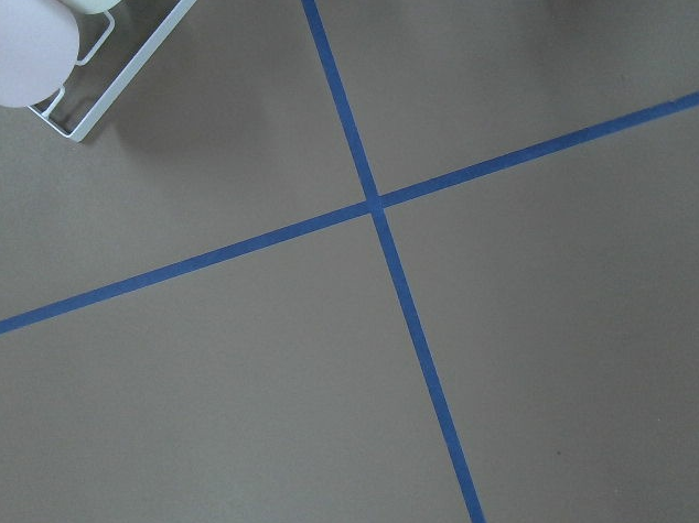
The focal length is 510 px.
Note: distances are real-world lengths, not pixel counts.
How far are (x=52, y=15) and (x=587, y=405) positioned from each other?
438 millimetres

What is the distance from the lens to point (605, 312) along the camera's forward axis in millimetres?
378

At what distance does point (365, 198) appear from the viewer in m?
0.39

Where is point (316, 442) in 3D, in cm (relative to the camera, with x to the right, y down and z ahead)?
(-2.5, 13.7, 38.7)

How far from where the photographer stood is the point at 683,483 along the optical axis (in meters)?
0.37

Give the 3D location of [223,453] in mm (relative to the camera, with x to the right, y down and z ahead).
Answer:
(-96, 147, 391)

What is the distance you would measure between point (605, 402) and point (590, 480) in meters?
0.06

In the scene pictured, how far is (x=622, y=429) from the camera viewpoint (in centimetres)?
37.7

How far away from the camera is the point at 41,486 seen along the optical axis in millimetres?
397

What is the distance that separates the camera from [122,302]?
39.6 centimetres

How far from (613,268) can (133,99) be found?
1.263 ft

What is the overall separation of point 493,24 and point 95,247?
13.69 inches

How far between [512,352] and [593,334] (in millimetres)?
61

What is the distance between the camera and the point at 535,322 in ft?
1.25

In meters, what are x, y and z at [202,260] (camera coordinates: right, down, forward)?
(-0.113, -0.001, 0.394)

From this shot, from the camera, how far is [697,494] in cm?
37.3

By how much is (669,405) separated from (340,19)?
379 millimetres

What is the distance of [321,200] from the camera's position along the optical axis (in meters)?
0.39
